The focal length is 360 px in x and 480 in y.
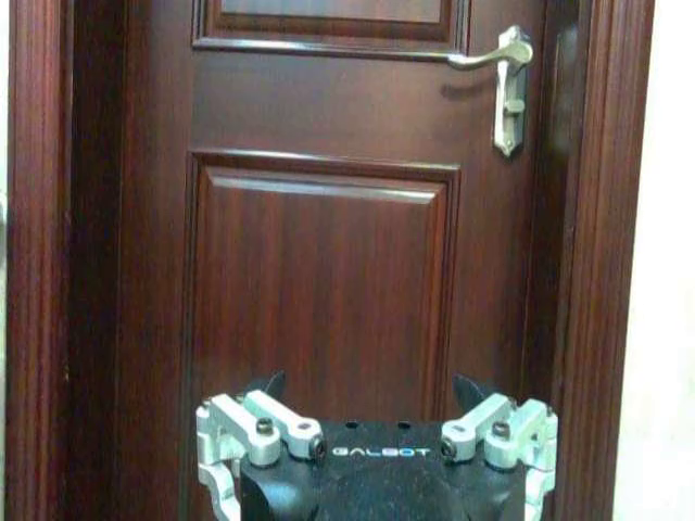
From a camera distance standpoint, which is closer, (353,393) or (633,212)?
(633,212)

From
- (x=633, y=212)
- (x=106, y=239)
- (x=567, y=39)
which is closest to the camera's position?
(x=633, y=212)

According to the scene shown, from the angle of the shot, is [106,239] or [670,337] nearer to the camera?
[670,337]

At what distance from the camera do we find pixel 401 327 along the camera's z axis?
575 millimetres

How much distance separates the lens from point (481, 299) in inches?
22.14

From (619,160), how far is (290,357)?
506mm

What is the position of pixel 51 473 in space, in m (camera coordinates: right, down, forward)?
(-0.427, 0.223, 0.495)

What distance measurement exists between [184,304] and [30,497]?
27.6 cm

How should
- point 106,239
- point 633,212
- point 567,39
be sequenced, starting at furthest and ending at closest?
point 106,239 > point 567,39 > point 633,212

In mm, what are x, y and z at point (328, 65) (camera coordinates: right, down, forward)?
(-41, -239, 569)

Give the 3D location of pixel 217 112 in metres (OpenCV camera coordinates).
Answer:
(-0.224, -0.187, 0.581)

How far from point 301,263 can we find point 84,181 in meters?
0.330

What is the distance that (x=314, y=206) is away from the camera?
577mm

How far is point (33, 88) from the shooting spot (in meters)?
0.477

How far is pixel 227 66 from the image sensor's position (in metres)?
0.579

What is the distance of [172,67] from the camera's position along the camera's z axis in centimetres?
58.2

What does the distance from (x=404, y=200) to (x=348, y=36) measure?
0.713 feet

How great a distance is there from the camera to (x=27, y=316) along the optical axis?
484mm

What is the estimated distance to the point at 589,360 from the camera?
444mm

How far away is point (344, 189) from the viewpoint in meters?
0.573

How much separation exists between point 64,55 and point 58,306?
0.260 m

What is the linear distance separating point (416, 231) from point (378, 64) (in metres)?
0.209

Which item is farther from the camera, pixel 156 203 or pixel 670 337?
pixel 156 203
